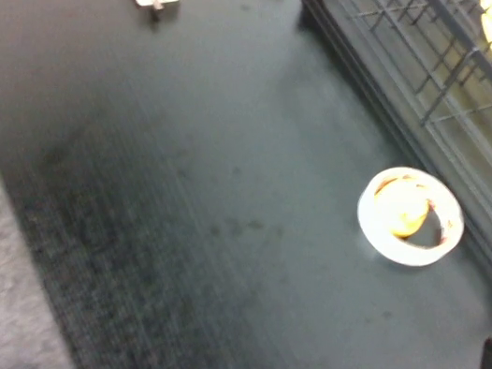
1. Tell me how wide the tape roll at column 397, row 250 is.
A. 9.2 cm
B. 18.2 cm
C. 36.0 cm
A
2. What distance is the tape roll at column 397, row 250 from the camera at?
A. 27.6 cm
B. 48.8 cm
B
